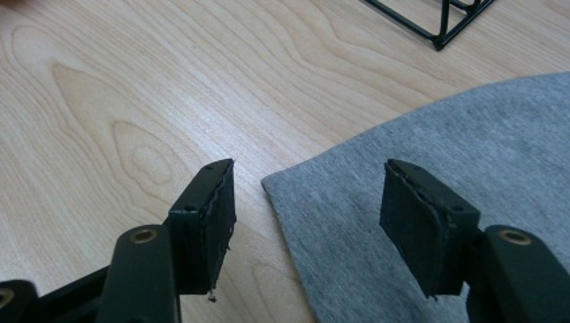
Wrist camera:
Query: How far does the spot at (562,233) lie from the point of view of this shot?
Result: roughly 4.6 in
Query: In this image, which is closer: the spot at (546,236) or the spot at (457,116)?
Result: the spot at (546,236)
Query: distance camera the spot at (276,150)
Result: roughly 5.4 in
Query: From this vantage point, how far off is the spot at (269,179)?
Result: roughly 5.0 in
Query: Is the spot at (62,187) or is the spot at (214,58) the farther one from the camera?
Result: the spot at (214,58)
